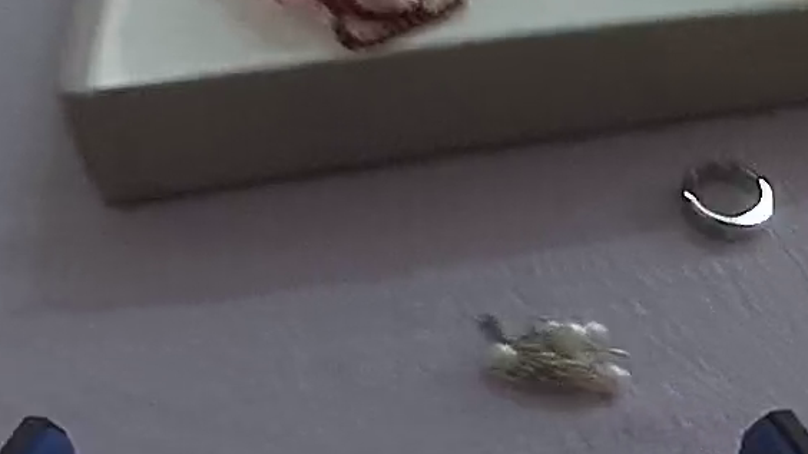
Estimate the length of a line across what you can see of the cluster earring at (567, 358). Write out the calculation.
Actual size ≈ 2.8 cm
Endpoints: (484, 354), (626, 361)
Size in pixels = √((626 - 484)² + (361 - 354)²) = 142 px
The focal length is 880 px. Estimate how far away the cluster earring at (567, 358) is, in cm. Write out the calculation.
Depth = focal length · actual size / size in pixels = 880 · 2.8 / 142 = 17.4 cm
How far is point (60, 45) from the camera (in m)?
0.261
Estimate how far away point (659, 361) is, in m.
0.170
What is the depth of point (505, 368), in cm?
16.9
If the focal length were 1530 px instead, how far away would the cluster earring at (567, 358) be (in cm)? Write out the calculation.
Depth = focal length · actual size / size in pixels = 1530 · 2.8 / 142 = 30.2 cm
